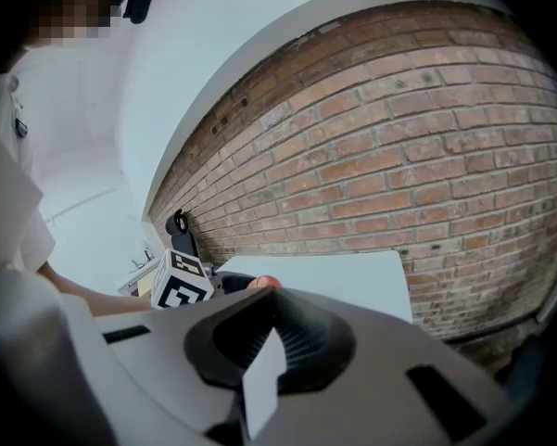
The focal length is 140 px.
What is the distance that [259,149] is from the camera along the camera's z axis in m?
0.446

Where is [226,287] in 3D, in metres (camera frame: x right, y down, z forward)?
(-0.102, 0.128, 0.255)

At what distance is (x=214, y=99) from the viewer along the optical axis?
1.205 ft

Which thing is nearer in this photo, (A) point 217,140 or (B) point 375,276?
(B) point 375,276

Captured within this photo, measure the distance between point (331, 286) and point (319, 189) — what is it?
283mm

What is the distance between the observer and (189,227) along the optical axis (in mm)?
976

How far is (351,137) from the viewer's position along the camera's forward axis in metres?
0.303

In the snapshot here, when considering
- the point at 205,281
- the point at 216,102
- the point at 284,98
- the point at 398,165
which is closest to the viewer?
the point at 205,281

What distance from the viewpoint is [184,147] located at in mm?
633

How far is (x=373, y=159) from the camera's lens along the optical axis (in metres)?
0.298

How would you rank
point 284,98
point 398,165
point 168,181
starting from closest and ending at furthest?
point 398,165 → point 284,98 → point 168,181

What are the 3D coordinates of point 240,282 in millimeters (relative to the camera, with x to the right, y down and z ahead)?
(-79, 124, 276)

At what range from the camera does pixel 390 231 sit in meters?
0.344

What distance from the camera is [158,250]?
1.759 m

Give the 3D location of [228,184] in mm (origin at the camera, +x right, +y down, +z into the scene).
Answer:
(-220, -166, 586)

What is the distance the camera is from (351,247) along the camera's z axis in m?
0.428

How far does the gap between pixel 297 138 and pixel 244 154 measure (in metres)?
0.213

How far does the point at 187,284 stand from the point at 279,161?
1.346 feet

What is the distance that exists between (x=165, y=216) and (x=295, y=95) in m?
1.529

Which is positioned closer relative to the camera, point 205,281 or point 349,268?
point 205,281

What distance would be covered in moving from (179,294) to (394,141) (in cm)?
51.2

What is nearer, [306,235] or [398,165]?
[398,165]

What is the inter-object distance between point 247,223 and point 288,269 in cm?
27.2
